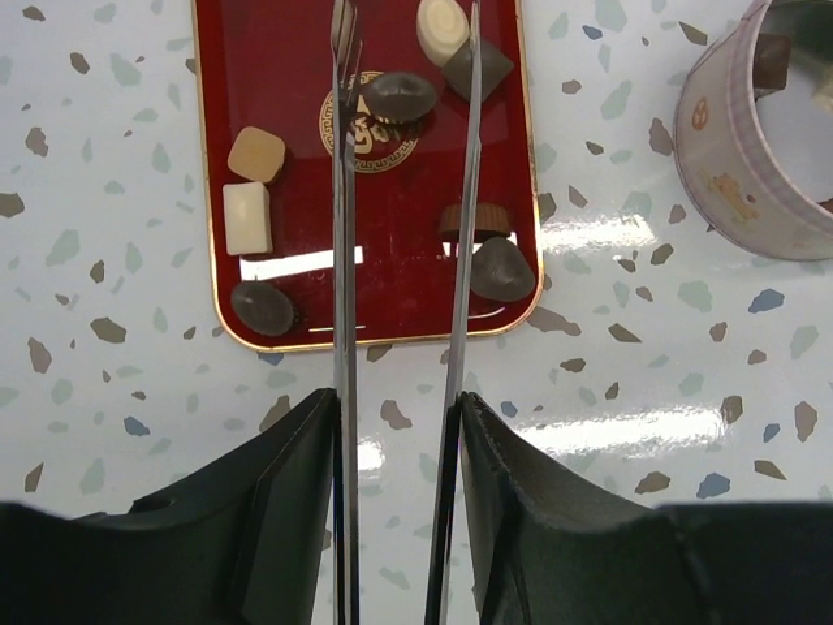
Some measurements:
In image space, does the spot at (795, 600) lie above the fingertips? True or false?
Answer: false
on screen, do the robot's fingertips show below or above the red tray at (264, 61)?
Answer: below
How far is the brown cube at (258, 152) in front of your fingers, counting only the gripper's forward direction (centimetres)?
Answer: 16.0 cm
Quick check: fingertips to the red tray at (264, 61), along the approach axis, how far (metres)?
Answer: 0.207 m
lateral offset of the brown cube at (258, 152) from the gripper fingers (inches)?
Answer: left by 3.1 in
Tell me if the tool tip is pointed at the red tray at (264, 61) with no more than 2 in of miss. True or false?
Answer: false
